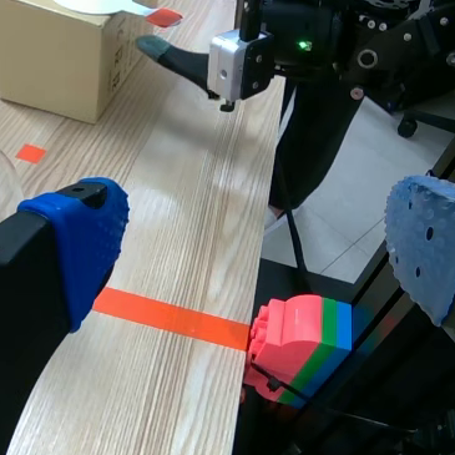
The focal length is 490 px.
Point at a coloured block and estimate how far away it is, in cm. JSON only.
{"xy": [302, 349], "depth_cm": 29.3}
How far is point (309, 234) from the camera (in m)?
1.433
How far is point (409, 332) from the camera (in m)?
0.238
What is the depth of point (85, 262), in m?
0.110
